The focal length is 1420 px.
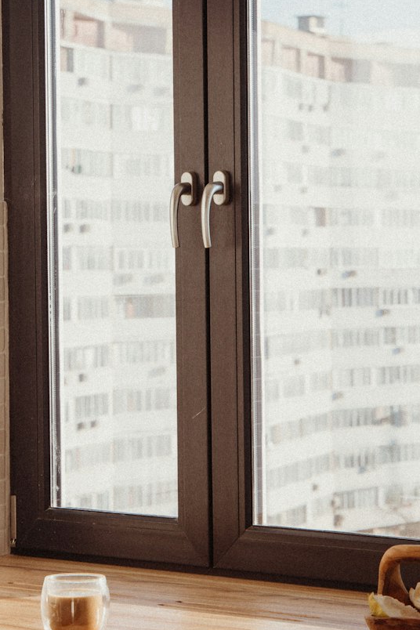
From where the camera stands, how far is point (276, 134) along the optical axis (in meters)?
2.69

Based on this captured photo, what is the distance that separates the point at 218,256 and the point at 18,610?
76 cm

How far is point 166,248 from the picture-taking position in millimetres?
2818

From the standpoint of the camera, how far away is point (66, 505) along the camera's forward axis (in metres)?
2.97

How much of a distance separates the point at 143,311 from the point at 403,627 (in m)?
0.99

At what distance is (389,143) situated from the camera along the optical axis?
2.58 metres

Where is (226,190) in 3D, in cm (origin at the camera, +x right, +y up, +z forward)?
(3, 24, 272)

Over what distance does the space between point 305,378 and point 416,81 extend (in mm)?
585

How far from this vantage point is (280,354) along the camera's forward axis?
2708 mm

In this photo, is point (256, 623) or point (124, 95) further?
point (124, 95)

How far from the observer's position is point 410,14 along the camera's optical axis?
254 cm

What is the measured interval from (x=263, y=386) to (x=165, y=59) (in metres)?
0.67

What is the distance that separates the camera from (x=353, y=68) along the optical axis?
8.55 feet

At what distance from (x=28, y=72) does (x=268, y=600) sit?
1.19 meters

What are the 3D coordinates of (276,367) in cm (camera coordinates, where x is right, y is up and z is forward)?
(13, -10, 271)

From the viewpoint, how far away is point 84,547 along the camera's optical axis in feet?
9.58

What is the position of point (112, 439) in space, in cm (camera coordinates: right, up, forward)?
(-20, -25, 290)

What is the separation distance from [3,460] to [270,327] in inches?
26.9

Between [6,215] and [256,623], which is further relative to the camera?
[6,215]

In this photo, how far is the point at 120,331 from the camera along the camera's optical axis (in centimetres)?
288
